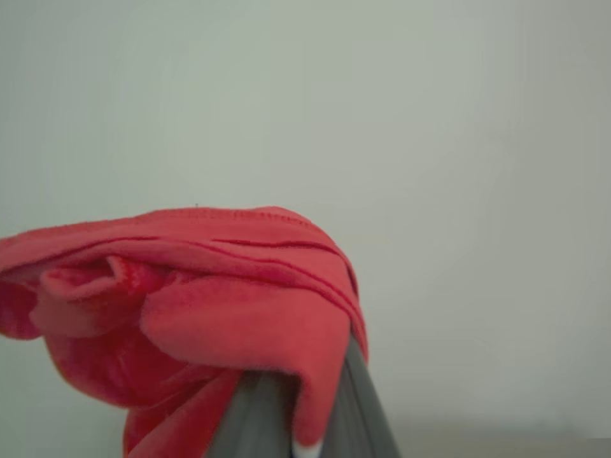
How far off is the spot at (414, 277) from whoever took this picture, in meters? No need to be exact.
0.51 m
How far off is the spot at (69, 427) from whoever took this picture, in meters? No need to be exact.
0.45 m
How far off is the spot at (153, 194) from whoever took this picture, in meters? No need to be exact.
0.42 m
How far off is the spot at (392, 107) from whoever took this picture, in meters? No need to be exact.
0.46 m
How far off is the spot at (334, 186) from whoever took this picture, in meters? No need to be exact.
0.46 m
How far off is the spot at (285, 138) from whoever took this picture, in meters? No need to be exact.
0.44 m
